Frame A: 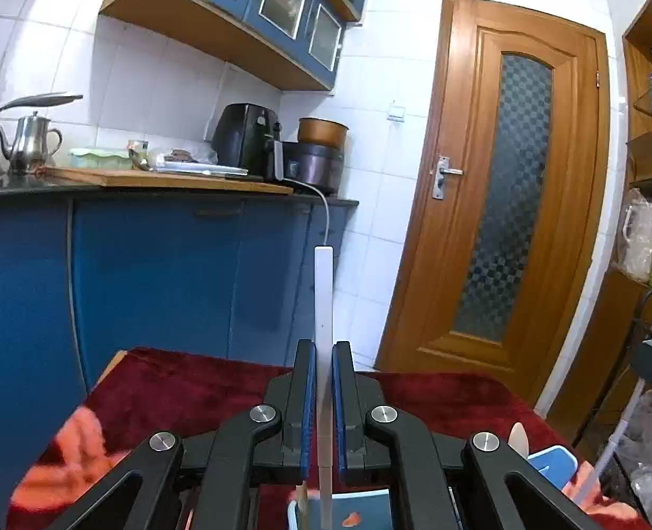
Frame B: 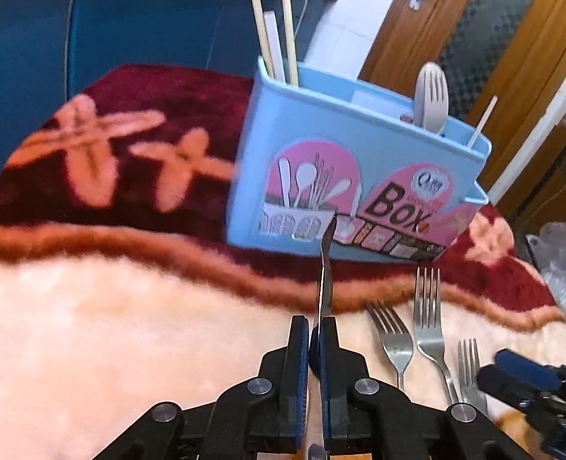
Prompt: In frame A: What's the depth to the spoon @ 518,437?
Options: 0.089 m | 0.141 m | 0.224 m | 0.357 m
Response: 0.141 m

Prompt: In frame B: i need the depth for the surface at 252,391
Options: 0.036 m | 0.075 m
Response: 0.075 m

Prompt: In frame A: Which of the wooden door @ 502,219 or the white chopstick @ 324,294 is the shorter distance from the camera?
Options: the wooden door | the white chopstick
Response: the white chopstick

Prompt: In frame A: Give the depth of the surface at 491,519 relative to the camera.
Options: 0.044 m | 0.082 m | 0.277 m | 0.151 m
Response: 0.044 m

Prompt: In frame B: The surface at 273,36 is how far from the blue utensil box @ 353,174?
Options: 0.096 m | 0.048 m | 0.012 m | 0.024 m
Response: 0.096 m

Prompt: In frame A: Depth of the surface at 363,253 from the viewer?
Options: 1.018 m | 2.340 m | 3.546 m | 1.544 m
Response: 1.544 m

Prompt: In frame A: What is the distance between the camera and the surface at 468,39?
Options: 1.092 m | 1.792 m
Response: 1.092 m

